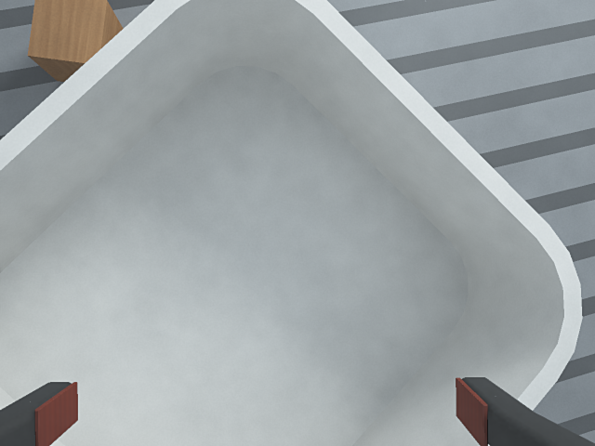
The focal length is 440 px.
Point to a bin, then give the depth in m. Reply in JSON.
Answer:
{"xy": [266, 243], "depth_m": 0.241}

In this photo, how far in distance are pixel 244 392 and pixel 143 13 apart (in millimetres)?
187

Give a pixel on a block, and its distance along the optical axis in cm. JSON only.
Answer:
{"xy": [70, 33], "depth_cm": 20.7}

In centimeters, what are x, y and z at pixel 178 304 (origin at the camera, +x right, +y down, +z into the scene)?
(-6.4, 4.4, 23.4)

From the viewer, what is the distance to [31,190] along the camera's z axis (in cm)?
18.4

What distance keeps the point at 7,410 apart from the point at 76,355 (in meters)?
0.13

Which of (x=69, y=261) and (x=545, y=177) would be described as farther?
(x=545, y=177)

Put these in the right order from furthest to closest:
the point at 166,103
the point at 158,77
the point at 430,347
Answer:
the point at 430,347 → the point at 166,103 → the point at 158,77

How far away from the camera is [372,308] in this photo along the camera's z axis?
0.25 meters

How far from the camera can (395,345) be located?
247 mm

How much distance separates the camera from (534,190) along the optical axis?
10.41 inches

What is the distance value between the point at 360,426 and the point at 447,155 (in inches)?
6.15

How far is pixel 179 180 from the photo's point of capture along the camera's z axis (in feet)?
0.78

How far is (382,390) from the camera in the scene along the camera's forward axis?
0.803 ft

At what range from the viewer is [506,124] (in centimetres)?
26.4

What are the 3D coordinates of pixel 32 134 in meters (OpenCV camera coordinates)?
(-0.095, -0.032, 0.157)

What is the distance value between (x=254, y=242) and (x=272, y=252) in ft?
0.04

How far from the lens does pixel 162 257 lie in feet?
0.77
